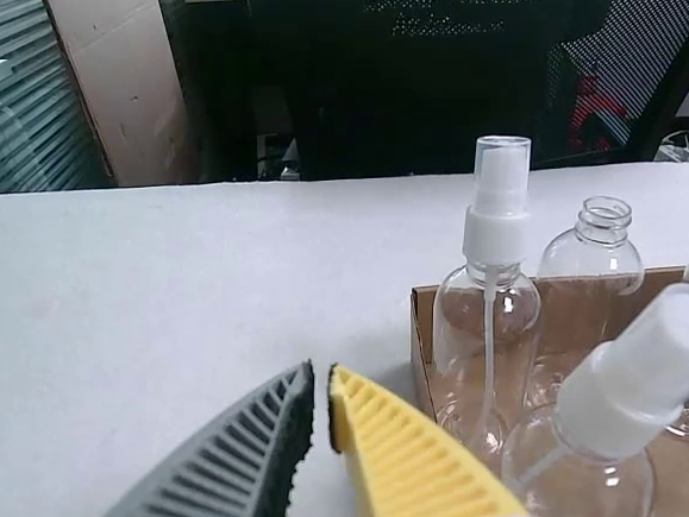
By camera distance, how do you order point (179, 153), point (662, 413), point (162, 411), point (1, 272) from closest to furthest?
point (662, 413)
point (162, 411)
point (1, 272)
point (179, 153)

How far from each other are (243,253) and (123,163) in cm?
88.3

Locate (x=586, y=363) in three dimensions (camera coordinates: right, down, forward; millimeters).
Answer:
(63, 27, 138)

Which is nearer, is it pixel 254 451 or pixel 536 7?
pixel 254 451

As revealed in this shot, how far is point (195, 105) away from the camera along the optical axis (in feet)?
5.00

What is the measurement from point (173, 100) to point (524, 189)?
4.436 ft

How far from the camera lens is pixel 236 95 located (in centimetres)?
178.2

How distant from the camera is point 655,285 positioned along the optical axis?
27.7 cm

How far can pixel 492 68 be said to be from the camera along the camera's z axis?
0.55m

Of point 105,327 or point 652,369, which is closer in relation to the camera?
point 652,369

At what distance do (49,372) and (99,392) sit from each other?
0.133 ft

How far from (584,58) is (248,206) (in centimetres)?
38.3

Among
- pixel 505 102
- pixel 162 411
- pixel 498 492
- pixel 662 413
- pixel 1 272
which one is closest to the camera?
pixel 498 492

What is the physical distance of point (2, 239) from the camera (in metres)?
0.45

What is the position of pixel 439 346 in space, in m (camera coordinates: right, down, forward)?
(0.040, 0.037, 0.224)

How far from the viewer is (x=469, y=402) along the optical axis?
0.24 meters

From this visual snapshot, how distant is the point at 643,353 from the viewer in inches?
4.69

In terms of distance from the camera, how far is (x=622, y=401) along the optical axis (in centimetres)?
12.6

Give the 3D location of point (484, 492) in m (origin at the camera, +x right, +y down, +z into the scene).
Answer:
(0.023, 0.039, 0.088)

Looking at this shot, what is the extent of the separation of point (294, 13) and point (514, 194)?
1.424 feet

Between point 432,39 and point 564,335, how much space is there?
14.83 inches

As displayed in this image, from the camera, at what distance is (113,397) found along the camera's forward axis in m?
0.31

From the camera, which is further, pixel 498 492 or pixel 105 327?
pixel 105 327
